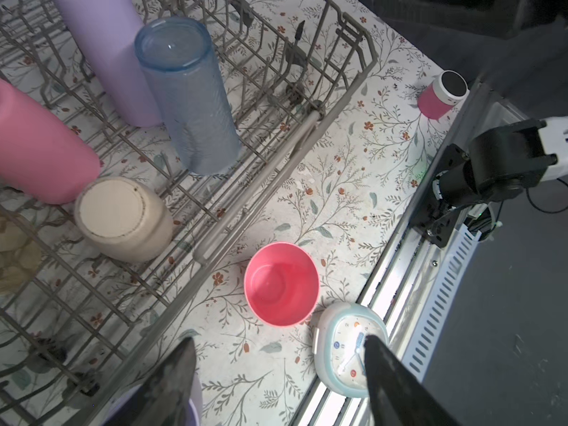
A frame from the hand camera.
Question: If your gaze crosses the photo side to side and lands on the tall translucent blue cup near (x=174, y=45) earlier than the pink cup near (x=280, y=277), which edge is it heading toward, right or left?
Answer: right

Question: In a 1x2 grid whose cells are indexed by decreasing x, which cell contains the dish rack near (x=36, y=361), column 0 or column 1?
Answer: column 1

Question: Which direction, right or left from the camera's perspective, does the pink cup near (x=280, y=277) travel if someone pushes it directly toward the tall translucent blue cup near (x=174, y=45)?
Answer: left

Question: Holding the gripper still, which way must the beige cup near (x=124, y=219) be shifted, right or left as the camera sees it, to end up at the gripper?
Answer: right

Question: Gripper shoves the beige cup near (x=124, y=219) sideways, camera view: which way does it go, right or left?
Answer: left

